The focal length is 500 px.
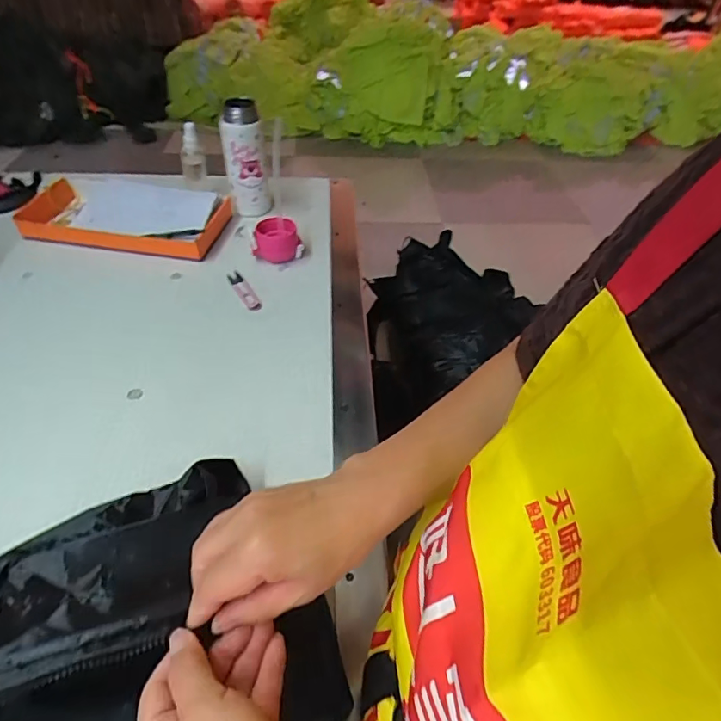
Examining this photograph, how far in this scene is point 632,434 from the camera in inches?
7.93

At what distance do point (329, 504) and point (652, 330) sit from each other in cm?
19.1

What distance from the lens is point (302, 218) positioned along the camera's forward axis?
0.95 metres

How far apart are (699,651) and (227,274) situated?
2.415 feet

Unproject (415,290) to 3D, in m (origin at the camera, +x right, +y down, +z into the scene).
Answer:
(0.143, -0.184, 1.316)

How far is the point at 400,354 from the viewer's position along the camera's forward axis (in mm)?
1283

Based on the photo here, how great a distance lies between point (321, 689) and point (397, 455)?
0.19 meters

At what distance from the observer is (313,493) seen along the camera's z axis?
0.30 metres

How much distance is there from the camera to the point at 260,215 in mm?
917

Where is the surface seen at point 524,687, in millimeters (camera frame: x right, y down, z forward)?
(57, 113, 174)

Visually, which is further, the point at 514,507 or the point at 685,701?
the point at 514,507

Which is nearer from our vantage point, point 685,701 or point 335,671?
point 685,701

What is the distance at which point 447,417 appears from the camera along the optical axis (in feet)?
1.20

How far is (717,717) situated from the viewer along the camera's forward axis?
125 mm

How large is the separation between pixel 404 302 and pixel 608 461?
1.11m

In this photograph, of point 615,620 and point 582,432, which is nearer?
point 615,620

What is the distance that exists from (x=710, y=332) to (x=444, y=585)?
0.514 feet

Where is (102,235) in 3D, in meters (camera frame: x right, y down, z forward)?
(-0.404, -0.196, 0.786)

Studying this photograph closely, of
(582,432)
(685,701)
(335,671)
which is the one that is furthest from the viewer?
(335,671)

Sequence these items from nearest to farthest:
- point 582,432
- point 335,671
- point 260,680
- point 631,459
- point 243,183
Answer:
point 631,459
point 582,432
point 260,680
point 335,671
point 243,183

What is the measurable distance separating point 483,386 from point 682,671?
26.3 cm

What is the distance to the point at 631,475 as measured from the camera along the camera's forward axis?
193 mm

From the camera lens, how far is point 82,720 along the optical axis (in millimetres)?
338
